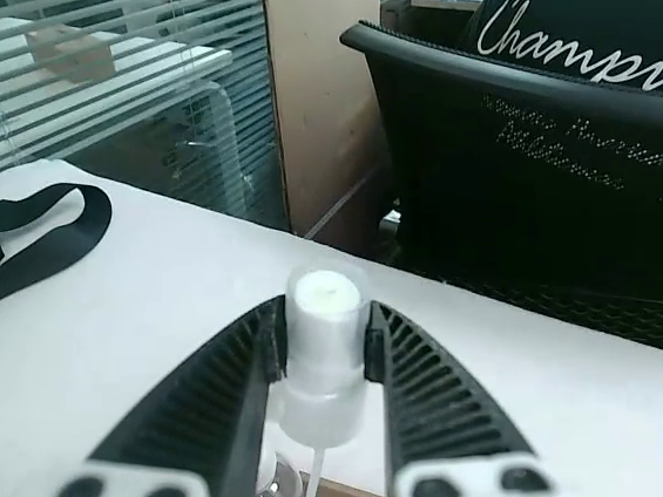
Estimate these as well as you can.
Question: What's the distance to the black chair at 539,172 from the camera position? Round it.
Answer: Relative to the camera, the black chair at 539,172 sits at a depth of 50 centimetres.

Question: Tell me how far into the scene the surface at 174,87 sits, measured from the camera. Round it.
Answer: In this image, the depth of the surface at 174,87 is roughly 103 centimetres.

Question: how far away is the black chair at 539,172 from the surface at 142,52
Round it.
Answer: The vector from the surface at 142,52 to the black chair at 539,172 has a length of 75 centimetres.

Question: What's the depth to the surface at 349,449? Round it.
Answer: The depth of the surface at 349,449 is 38 centimetres.

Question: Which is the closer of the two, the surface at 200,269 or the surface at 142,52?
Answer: Comparing the surface at 200,269 with the surface at 142,52, the nearer to the camera is the surface at 200,269.

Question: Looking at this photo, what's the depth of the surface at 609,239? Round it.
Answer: Along the camera's viewing axis, the surface at 609,239 is 52 centimetres out.

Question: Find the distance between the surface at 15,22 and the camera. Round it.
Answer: The camera's distance to the surface at 15,22 comes out to 75 centimetres.

